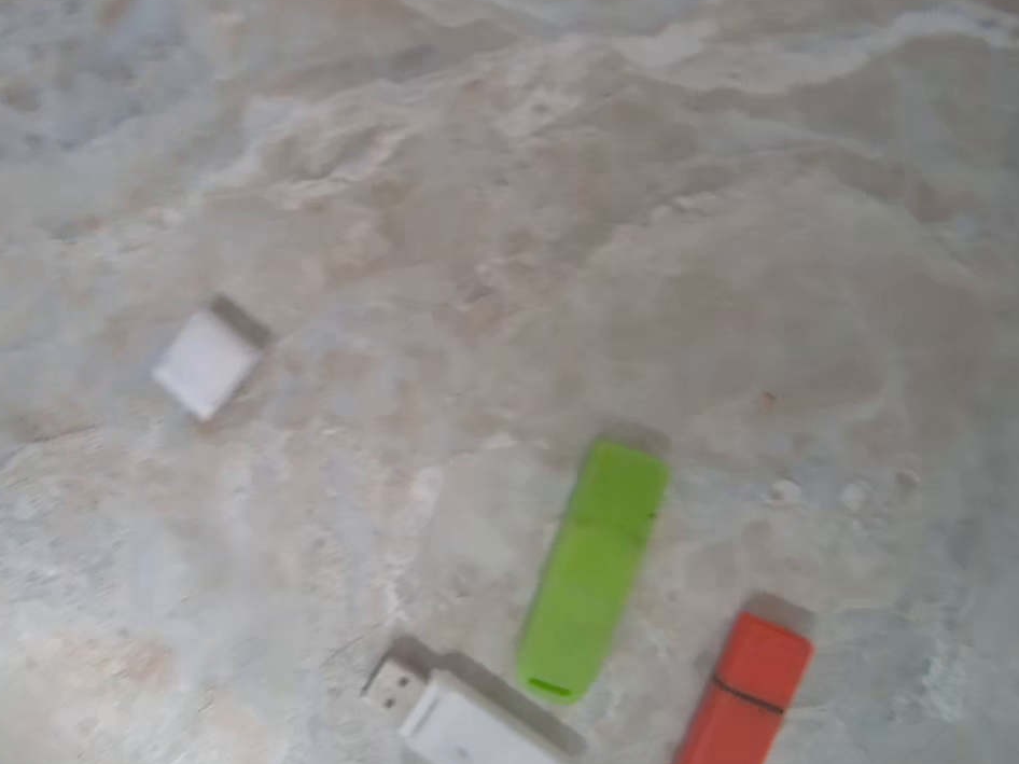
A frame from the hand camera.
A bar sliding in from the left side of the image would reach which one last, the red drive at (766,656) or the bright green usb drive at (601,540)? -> the red drive
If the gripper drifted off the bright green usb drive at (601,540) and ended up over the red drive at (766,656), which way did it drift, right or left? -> right
